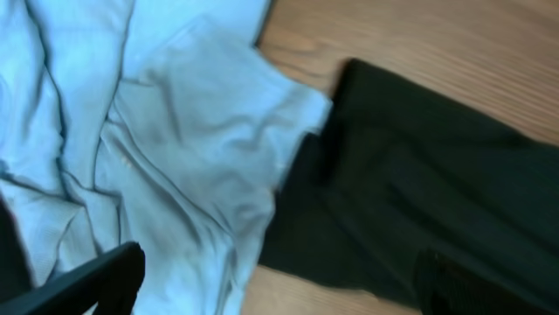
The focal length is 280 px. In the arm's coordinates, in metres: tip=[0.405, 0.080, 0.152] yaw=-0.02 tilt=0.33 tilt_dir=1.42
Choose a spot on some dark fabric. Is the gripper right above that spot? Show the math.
Dark fabric: at (417, 178)
Spot straight below the gripper: (271, 177)
Error right in the picture ≈ 0.124 m
Error up in the picture ≈ -0.002 m
Picture right, in the arm's axes = (cos(yaw), sin(yaw)) = (cos(-0.02), sin(-0.02)) = (1.000, -0.020)
Picture up, in the arm's axes = (-sin(yaw), cos(yaw)) = (0.020, 1.000)
Move = error right * picture right + error up * picture up = 0.124 * (1.000, -0.020) + (-0.002) * (0.020, 1.000) = (0.124, -0.004) m
New position = tip + move = (0.405, 0.080) + (0.124, -0.004) = (0.529, 0.076) m
Length of the move = sqrt(0.124^2 + (-0.004)^2) = 0.124 m
Lined up (within 0.02 m)? 0.124 >= 0.02, so no
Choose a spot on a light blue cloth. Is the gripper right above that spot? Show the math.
Light blue cloth: at (155, 122)
Spot straight below the gripper: (271, 177)
Error right in the picture ≈ -0.086 m
Error up in the picture ≈ 0.043 m
Picture right, in the arm's axes = (cos(yaw), sin(yaw)) = (cos(-0.02), sin(-0.02)) = (1.000, -0.020)
Picture up, in the arm's axes = (-sin(yaw), cos(yaw)) = (0.020, 1.000)
Move = error right * picture right + error up * picture up = -0.086 * (1.000, -0.020) + 0.043 * (0.020, 1.000) = (-0.085, 0.045) m
New position = tip + move = (0.405, 0.080) + (-0.085, 0.045) = (0.320, 0.125) m
Length of the move = sqrt((-0.085)^2 + 0.045^2) = 0.096 m
Lined up (within 0.02 m)? 0.096 >= 0.02, so no
